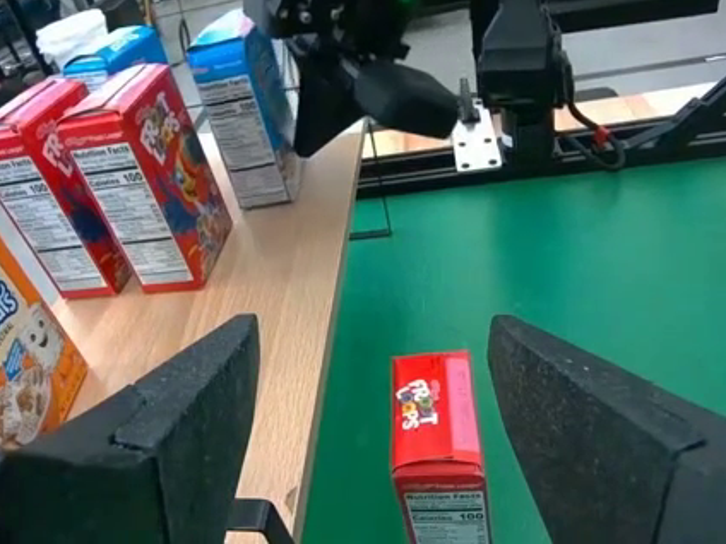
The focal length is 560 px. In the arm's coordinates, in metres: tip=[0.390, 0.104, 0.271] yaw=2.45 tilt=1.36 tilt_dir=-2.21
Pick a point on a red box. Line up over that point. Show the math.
Red box: at (14, 149)
Spot straight below the gripper: below the picture
Error right in the picture ≈ -0.186 m
Error up in the picture ≈ 0.198 m
Picture right, in the arm's axes = (cos(yaw), sin(yaw)) = (cos(2.45), sin(2.45)) = (-0.770, 0.638)
Picture up, in the arm's axes = (-sin(yaw), cos(yaw)) = (-0.638, -0.770)
Move = error right * picture right + error up * picture up = -0.186 * (-0.770, 0.638) + 0.198 * (-0.638, -0.770) = (0.017, -0.271) m
Target = tip + move = (0.390, 0.104) + (0.017, -0.271) = (0.407, -0.167) m
Length of the move = sqrt(0.017^2 + (-0.271)^2) = 0.272 m
Lined up already (within 0.02 m)? 0.272 >= 0.02, so no
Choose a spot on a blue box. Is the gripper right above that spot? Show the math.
Blue box: at (230, 53)
Spot straight below the gripper: below the picture
Error right in the picture ≈ -0.070 m
Error up in the picture ≈ 0.263 m
Picture right, in the arm's axes = (cos(yaw), sin(yaw)) = (cos(2.45), sin(2.45)) = (-0.770, 0.638)
Picture up, in the arm's axes = (-sin(yaw), cos(yaw)) = (-0.638, -0.770)
Move = error right * picture right + error up * picture up = -0.070 * (-0.770, 0.638) + 0.263 * (-0.638, -0.770) = (-0.114, -0.247) m
Target = tip + move = (0.390, 0.104) + (-0.114, -0.247) = (0.276, -0.143) m
Length of the move = sqrt((-0.114)^2 + (-0.247)^2) = 0.272 m
Lined up (within 0.02 m)? 0.272 >= 0.02, so no
